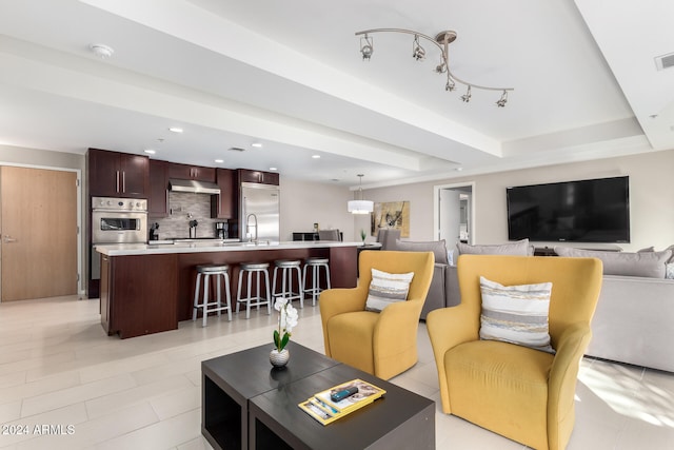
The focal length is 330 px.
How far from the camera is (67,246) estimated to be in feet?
18.3

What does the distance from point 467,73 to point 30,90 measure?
399 centimetres

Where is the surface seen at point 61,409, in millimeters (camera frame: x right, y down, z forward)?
(-1708, 1143, 2041)

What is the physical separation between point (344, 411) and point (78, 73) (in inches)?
147

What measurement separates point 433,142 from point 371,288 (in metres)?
2.79

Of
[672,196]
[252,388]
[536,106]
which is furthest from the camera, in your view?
[672,196]

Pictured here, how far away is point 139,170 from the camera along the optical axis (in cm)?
547

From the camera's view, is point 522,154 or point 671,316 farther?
point 522,154

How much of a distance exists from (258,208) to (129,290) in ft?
12.6

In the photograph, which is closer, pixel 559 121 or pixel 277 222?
pixel 559 121

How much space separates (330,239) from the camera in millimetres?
7070

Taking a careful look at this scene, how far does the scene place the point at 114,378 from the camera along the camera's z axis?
2457 millimetres

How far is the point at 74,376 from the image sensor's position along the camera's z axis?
97.9 inches

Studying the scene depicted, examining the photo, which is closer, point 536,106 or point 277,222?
point 536,106

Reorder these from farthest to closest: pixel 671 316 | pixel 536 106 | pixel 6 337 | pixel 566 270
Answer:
pixel 536 106 > pixel 6 337 > pixel 671 316 > pixel 566 270

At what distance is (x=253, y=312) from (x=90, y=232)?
304 cm

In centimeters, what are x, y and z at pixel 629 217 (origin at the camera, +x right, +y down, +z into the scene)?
(450, -11, 506)

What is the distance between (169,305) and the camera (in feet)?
11.7

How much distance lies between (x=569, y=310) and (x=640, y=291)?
47.9 inches

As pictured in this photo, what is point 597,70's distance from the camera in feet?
10.1

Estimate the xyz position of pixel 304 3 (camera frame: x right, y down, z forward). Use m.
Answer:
(-0.21, -1.46, 2.17)

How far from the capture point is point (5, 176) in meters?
5.12

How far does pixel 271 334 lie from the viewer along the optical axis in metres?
3.49
